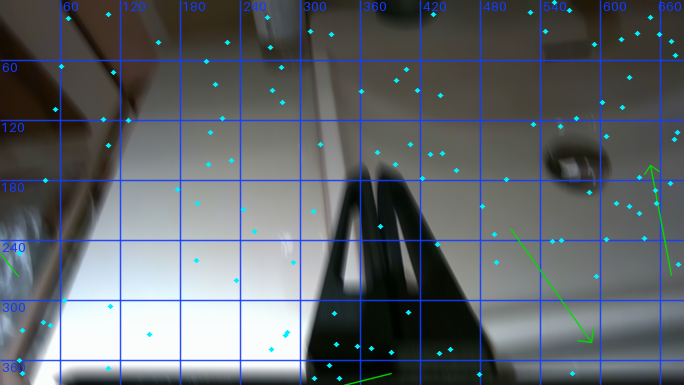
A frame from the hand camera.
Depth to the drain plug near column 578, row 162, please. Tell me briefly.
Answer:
Roughly 0.413m.
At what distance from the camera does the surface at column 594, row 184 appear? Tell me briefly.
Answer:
0.399m, roughly.
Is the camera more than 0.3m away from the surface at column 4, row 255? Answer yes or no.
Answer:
yes
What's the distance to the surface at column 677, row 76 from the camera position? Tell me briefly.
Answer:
Depth: 0.438m.
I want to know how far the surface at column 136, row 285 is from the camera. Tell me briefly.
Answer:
Estimated at 0.284m.
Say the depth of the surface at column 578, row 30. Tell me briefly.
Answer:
Looks like 0.409m.
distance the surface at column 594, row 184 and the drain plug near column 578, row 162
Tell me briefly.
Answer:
That's roughly 0.032m.
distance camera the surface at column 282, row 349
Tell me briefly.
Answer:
I'd estimate 0.248m.
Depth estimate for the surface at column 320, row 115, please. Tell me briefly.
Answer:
0.317m or so.
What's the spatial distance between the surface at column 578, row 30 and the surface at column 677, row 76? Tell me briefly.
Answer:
Close to 0.155m.
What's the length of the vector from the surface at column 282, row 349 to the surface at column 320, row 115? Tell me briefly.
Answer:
It's about 0.198m.
